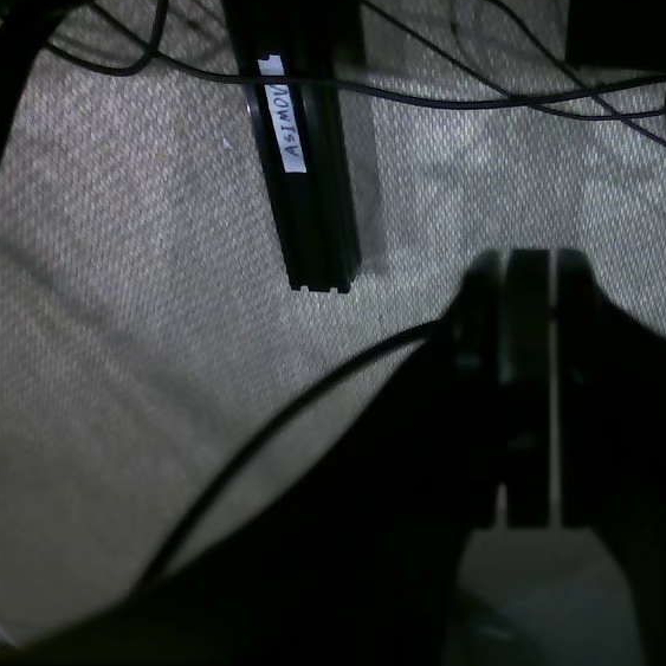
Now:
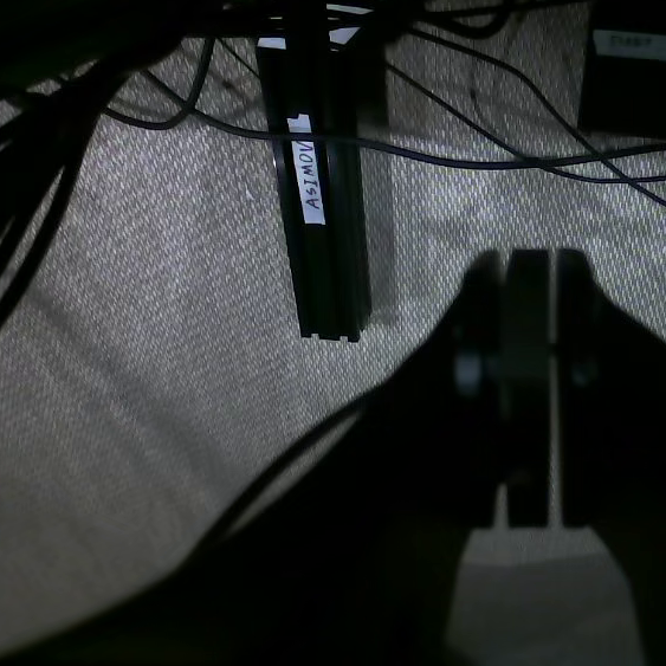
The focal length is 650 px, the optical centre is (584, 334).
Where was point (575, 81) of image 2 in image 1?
[561, 9]
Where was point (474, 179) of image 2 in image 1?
[460, 120]
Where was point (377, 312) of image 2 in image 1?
[368, 262]
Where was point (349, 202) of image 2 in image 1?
[330, 149]
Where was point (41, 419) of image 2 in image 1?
[38, 379]
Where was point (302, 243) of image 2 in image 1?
[284, 192]
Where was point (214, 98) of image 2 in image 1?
[180, 40]
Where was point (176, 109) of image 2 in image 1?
[140, 53]
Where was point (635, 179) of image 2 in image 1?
[628, 115]
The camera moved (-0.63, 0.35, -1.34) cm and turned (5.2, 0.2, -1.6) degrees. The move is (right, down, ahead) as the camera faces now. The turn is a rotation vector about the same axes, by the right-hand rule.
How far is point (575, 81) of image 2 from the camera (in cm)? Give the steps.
In image 1: (561, 9)
Lens distortion: small
With the camera's turn undone = (561, 9) rotated by (-5.2, -0.2, 1.6) degrees = (568, 79)
Shift in x = 568 − 575 = -7 px, too small to triangulate
Estimated depth ≈ 59.1 cm
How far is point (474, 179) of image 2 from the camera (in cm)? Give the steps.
In image 1: (460, 120)
Lens distortion: small
With the camera's turn undone = (460, 120) rotated by (-5.2, -0.2, 1.6) degrees = (466, 180)
Shift in x = 466 − 474 = -8 px, too small to triangulate
Estimated depth ≈ 64.3 cm
